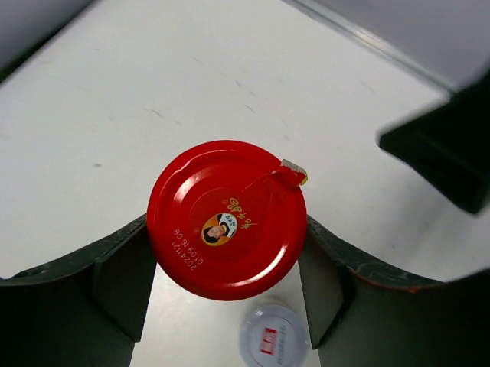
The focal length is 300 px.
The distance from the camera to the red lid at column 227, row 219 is 116 millimeters.
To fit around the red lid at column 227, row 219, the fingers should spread 63 millimeters.
